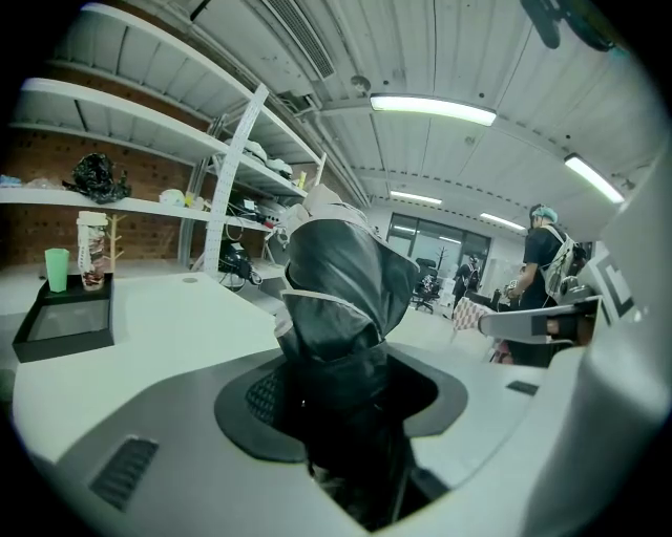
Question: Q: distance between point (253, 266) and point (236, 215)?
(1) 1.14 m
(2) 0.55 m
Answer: 2

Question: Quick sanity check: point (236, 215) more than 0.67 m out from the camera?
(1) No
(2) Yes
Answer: 2

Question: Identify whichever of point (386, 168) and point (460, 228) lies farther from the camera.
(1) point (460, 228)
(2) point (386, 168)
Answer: 1

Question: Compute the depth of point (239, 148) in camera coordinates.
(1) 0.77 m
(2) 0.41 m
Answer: 1

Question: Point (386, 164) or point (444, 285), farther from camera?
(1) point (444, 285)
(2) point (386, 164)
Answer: 1

